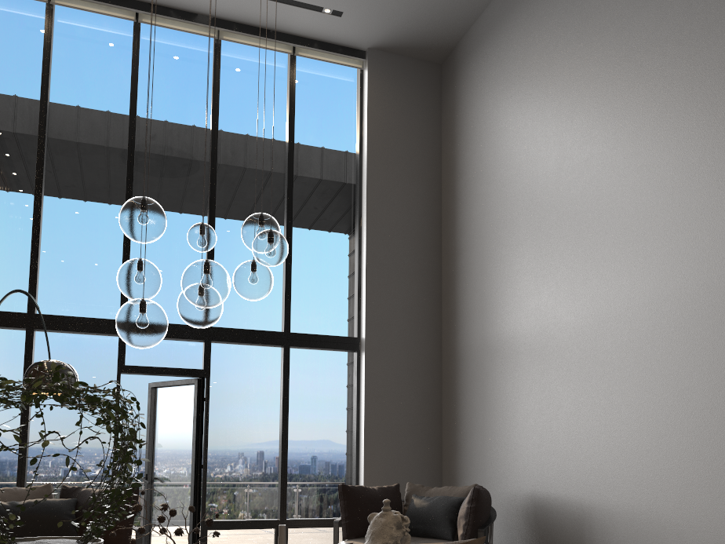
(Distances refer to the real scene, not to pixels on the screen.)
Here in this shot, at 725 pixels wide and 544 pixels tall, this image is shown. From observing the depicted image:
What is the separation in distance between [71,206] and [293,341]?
2.67m

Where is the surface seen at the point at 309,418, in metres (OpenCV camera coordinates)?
(-0.60, 1.63, 7.55)

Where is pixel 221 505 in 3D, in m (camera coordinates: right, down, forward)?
(-1.50, 2.46, 7.00)

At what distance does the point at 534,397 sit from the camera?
606cm

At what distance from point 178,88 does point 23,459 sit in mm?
4290

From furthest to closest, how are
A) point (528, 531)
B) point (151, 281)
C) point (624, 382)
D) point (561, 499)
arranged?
point (528, 531) > point (561, 499) > point (624, 382) > point (151, 281)

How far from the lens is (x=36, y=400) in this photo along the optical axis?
1361mm

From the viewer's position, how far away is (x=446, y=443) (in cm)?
761

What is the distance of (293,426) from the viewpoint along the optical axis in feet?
24.5

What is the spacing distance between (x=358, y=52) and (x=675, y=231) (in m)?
5.05

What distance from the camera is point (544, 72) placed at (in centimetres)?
666

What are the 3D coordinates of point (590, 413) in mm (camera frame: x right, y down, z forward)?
(1801, 1102, 5298)

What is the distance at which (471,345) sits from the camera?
24.0 ft

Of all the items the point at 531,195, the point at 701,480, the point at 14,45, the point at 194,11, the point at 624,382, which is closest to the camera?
the point at 701,480

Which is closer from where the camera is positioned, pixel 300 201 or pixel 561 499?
pixel 561 499

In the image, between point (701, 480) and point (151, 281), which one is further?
point (701, 480)

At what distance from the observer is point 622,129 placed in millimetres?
5460

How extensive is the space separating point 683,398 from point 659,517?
83 centimetres

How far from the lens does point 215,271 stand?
3.36m

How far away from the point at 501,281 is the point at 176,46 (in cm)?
447

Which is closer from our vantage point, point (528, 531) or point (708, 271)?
point (708, 271)

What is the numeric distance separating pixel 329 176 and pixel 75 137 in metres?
2.76

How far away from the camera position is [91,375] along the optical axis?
6.95m
